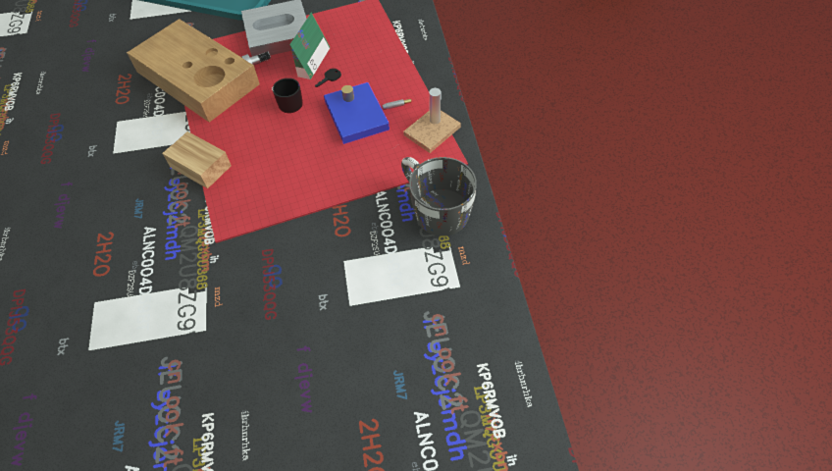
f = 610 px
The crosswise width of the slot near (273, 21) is 2.7 centimeters.
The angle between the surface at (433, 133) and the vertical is 90 degrees.
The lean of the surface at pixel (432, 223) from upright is 6 degrees.
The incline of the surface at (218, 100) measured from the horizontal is 90 degrees.
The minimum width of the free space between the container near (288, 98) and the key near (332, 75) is 2.8 centimeters.
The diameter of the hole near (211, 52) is 1.8 centimeters.
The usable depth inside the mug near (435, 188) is 5.4 centimeters.
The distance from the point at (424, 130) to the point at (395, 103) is 6.3 centimeters.
